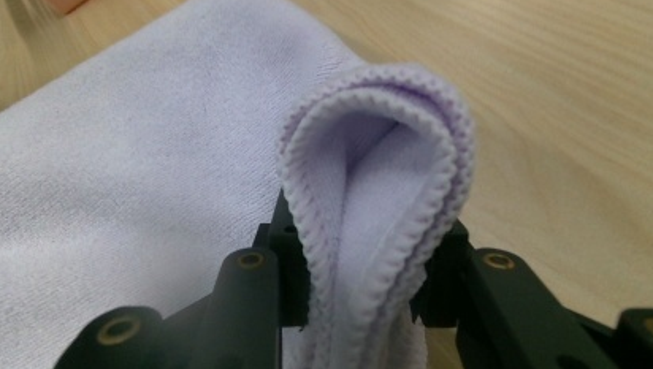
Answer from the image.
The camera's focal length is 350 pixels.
The depth of the towel seen at 376,186 is 8.0 centimetres.
Point 444,214 has a depth from the camera of 7.1 centimetres.
Between point 284,268 and point 56,41, the more distant from the lens is point 56,41.
Looking through the camera, point 34,322 is about 11.9 centimetres away.
Of the pair point 86,57 and point 622,173, the one farther out is point 86,57.
The distance between the lens and point 526,122 is 12.7 centimetres.
The vector from point 444,214 to the towel seen at 376,186 has a length of 1.7 centimetres.
